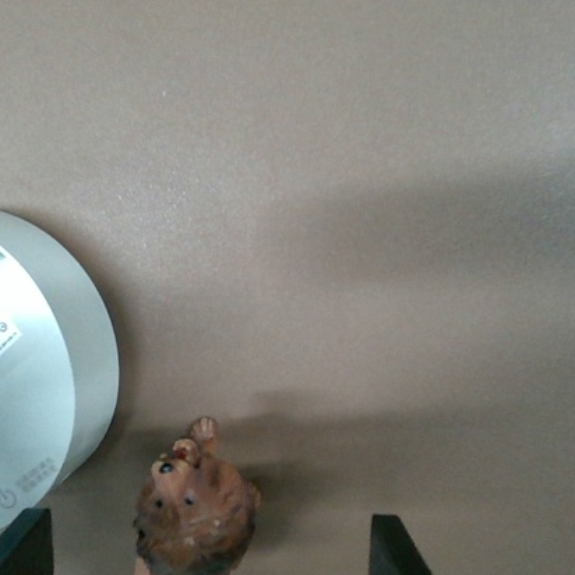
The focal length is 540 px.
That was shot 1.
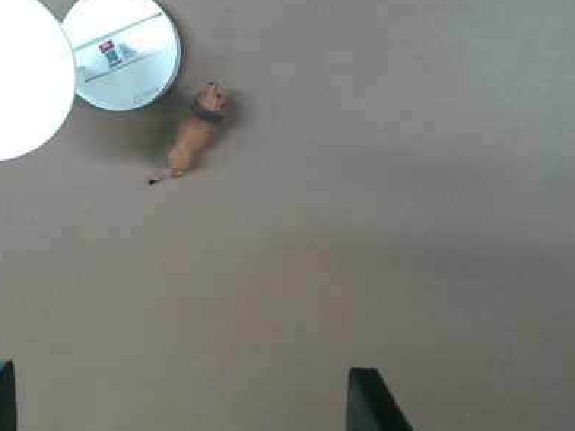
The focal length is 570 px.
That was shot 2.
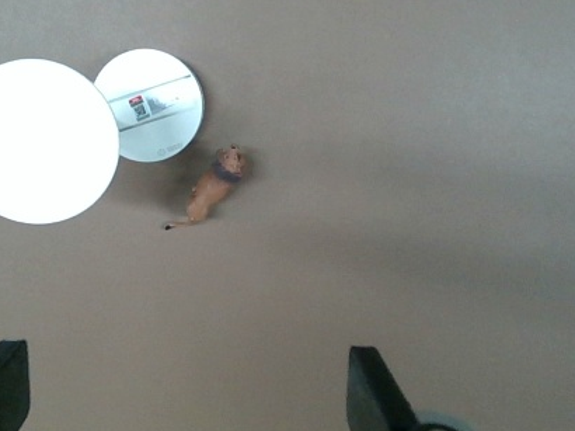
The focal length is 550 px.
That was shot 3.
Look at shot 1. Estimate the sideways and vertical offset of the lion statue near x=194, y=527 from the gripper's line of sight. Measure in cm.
left by 0.3 cm and up by 1.7 cm
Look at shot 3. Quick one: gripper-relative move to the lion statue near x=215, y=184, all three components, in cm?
right by 0.2 cm, up by 1.5 cm and forward by 39.0 cm
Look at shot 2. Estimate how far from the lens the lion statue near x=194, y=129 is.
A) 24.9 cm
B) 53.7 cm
B)
